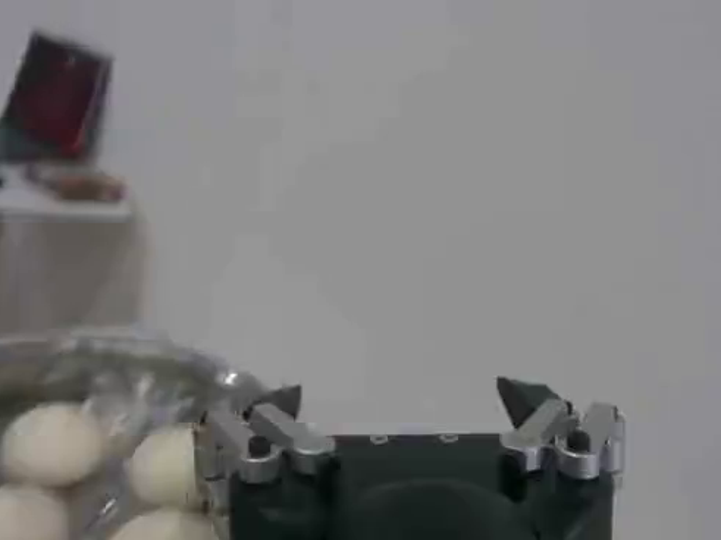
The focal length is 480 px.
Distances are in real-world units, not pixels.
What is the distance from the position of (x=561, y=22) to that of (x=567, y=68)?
4.5 cm

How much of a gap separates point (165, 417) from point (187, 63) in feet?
1.97

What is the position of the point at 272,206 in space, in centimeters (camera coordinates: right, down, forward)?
(-12.2, -8.9, 67.4)

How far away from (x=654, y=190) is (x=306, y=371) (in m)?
0.45

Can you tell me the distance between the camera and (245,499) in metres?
0.11

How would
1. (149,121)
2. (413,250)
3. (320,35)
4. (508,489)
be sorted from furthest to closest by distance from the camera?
(149,121), (320,35), (413,250), (508,489)

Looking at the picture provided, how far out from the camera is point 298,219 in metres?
0.64

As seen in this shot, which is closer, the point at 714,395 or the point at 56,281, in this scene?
the point at 714,395

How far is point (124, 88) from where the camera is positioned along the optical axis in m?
0.94

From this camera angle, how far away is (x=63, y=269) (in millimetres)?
1109

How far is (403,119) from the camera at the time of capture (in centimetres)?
53.2

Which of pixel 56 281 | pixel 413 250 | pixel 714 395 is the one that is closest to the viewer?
pixel 714 395

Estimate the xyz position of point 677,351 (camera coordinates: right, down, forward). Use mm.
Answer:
(266, 68, 388)

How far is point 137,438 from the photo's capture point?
46.4 centimetres

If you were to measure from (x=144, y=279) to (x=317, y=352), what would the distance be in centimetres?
46.1

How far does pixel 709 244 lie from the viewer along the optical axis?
378 mm

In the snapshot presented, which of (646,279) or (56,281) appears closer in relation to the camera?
(646,279)

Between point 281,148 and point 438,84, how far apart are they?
24.7cm

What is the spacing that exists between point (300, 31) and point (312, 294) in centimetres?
34.9

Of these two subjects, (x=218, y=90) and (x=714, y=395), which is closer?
(x=714, y=395)

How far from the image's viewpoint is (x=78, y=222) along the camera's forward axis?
1055mm

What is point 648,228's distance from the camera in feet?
1.32

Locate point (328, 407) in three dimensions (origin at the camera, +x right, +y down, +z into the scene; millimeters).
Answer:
(-41, 175, 611)
